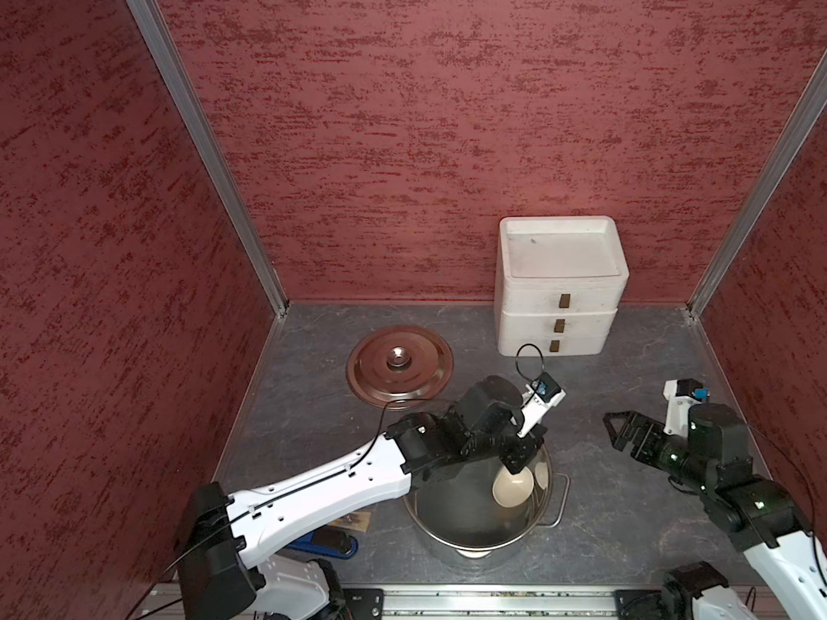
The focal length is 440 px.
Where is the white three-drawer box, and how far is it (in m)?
(561, 282), 0.935 m
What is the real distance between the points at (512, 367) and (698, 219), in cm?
58.0
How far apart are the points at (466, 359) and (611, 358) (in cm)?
37.5
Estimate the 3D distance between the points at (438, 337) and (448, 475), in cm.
65.7
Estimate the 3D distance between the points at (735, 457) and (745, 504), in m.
0.06
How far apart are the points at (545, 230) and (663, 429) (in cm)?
56.7
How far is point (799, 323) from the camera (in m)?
0.90
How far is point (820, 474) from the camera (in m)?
0.84
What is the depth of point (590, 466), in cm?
93.2
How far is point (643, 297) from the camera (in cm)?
126.5
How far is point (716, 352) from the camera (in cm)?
119.3
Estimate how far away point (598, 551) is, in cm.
82.4
